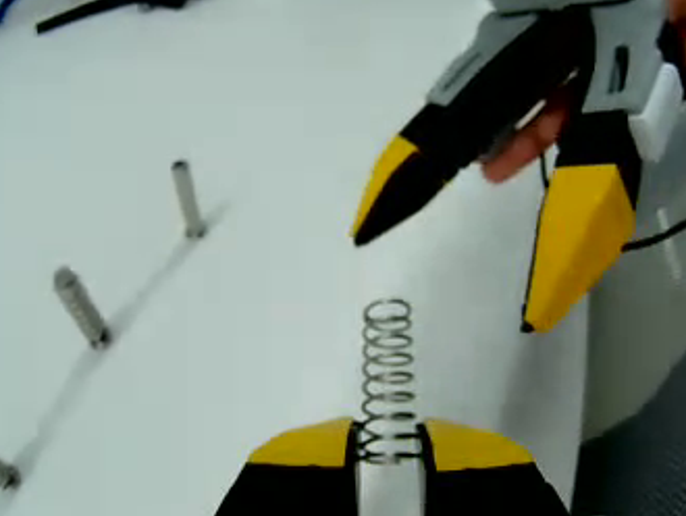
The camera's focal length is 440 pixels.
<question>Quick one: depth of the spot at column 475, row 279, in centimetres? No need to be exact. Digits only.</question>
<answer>28</answer>
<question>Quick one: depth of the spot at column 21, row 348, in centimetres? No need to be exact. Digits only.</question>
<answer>22</answer>
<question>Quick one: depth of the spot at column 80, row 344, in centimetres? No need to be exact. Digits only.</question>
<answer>23</answer>
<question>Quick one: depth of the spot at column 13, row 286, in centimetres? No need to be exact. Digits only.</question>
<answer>25</answer>
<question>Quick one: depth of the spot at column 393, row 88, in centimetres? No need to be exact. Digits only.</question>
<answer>47</answer>
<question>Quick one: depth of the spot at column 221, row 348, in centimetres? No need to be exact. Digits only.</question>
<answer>24</answer>
